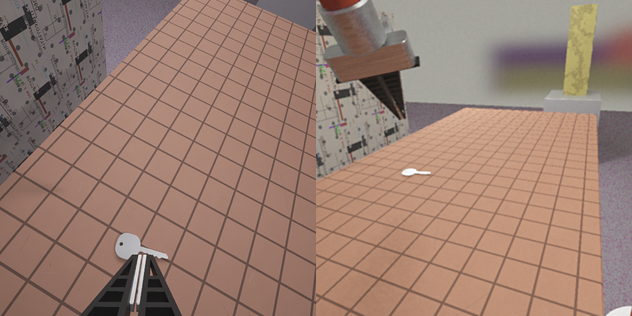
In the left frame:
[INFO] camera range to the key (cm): 23.4
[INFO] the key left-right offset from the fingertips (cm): left: 1.8
